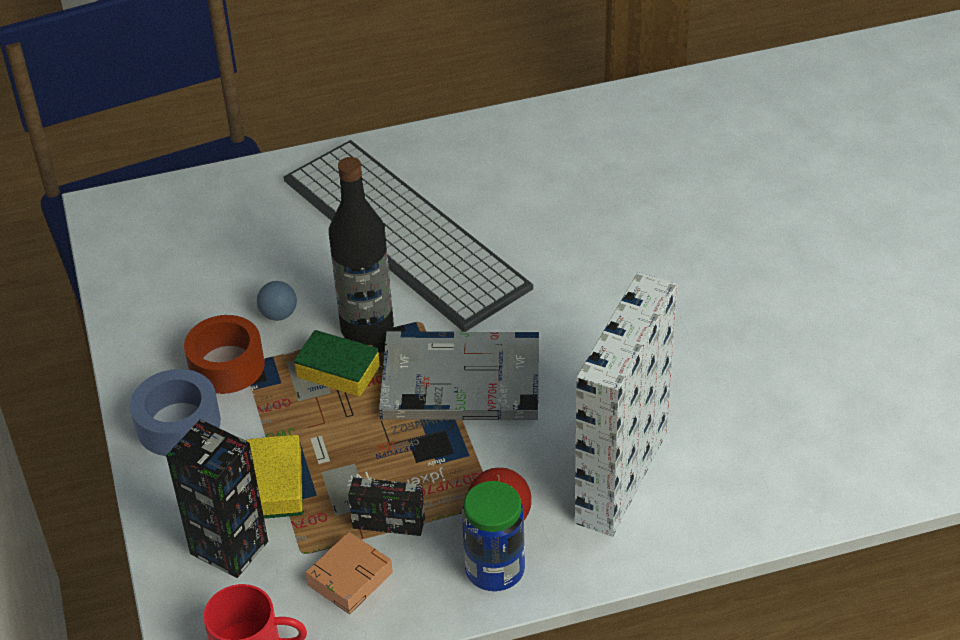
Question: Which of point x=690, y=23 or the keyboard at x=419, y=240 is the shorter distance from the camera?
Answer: The keyboard at x=419, y=240 is closest.

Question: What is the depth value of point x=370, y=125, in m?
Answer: Roughly 4.30 m from the viewpoint.

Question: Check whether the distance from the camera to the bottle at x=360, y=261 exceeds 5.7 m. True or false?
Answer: False.

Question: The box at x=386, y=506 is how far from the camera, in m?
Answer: It's roughly 2.22 m from the lens.

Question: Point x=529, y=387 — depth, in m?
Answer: That's 2.40 m.

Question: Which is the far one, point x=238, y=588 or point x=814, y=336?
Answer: Farther: point x=814, y=336

